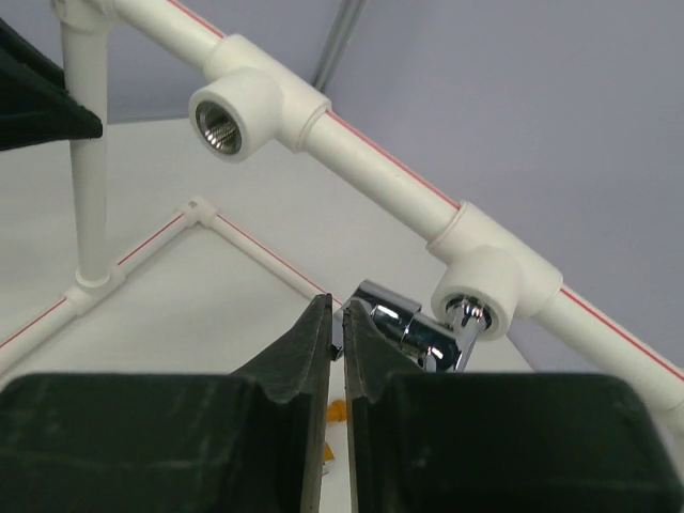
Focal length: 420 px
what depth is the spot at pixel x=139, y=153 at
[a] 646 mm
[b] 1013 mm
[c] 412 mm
a
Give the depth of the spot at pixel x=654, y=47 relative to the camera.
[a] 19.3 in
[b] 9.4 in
a
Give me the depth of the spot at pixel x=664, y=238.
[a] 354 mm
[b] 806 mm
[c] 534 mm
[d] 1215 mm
c
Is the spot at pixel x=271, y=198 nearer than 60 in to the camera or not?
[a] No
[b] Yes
b
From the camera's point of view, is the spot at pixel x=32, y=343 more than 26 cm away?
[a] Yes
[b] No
a
